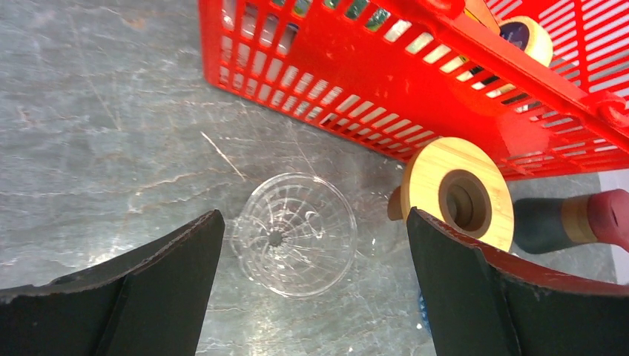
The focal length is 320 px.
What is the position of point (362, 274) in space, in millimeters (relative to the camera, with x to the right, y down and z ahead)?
(50, 113, 378)

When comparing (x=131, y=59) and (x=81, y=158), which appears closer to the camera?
(x=81, y=158)

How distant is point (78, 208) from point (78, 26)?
18.2cm

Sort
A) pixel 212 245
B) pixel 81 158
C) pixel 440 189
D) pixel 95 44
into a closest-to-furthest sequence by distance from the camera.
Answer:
pixel 212 245 → pixel 440 189 → pixel 81 158 → pixel 95 44

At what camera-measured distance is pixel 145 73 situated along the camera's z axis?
32.8cm

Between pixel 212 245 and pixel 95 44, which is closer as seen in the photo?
pixel 212 245

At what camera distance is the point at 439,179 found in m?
0.27

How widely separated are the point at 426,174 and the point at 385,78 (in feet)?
0.28

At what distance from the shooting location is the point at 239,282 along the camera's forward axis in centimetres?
31.9

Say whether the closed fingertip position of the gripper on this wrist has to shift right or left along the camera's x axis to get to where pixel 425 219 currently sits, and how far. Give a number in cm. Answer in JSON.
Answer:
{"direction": "right", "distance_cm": 4.4}

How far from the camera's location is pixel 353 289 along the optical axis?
1.209ft

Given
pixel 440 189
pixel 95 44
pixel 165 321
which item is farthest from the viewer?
pixel 95 44

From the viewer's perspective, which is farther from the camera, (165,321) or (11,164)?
(11,164)

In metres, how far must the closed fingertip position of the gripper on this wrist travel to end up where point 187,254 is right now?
0.06

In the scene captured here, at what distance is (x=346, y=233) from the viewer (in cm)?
37.9

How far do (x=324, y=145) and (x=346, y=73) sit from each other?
142 millimetres

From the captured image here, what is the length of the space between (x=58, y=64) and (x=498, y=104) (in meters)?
0.40

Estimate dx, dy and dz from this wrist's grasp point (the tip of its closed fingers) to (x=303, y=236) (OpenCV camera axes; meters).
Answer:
(-0.017, 0.046, 0.208)

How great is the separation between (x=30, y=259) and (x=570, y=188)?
78.5cm

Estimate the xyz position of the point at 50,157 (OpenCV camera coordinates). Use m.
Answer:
(-0.238, -0.019, 0.279)

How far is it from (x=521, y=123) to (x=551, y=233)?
0.27 metres

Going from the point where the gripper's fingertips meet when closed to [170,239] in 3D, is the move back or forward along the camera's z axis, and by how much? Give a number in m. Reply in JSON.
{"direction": "back", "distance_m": 0.044}

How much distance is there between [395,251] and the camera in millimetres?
404

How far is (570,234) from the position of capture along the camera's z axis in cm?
43.2

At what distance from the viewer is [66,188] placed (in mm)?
279

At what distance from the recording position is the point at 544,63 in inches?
15.77

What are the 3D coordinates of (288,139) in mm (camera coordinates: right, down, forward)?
(-36, -47, 379)
